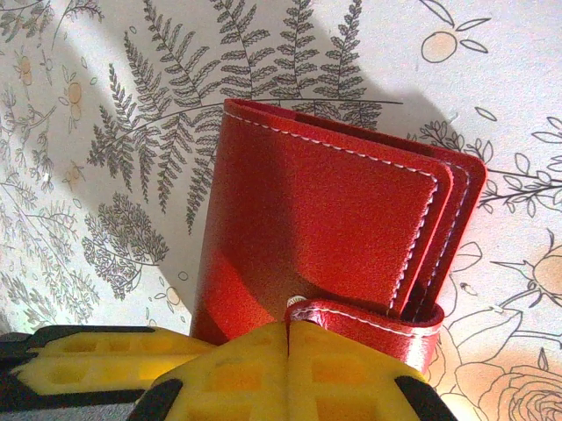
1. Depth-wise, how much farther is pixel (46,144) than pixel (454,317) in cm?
11.1
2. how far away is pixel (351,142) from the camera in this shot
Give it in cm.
8.3
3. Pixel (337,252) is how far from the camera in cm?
8.9
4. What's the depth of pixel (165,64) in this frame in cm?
14.3
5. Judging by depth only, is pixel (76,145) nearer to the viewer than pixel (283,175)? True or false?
false
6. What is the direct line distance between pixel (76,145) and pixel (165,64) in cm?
8.3
